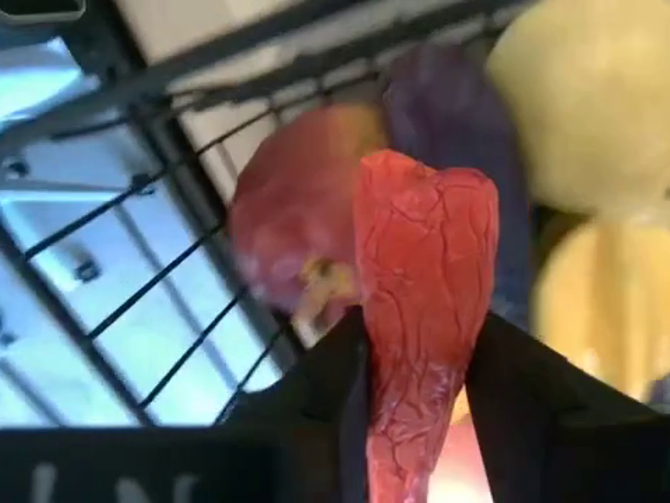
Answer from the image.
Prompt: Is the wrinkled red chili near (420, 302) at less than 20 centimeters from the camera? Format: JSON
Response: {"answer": true}

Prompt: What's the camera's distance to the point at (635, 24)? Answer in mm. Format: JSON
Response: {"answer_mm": 128}

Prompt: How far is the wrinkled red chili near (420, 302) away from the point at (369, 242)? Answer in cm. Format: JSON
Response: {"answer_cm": 1.5}

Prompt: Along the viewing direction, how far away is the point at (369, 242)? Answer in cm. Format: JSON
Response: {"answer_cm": 8.2}

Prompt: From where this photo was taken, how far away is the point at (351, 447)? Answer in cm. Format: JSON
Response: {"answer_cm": 6.7}

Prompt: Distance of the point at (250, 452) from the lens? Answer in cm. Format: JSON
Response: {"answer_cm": 3.4}

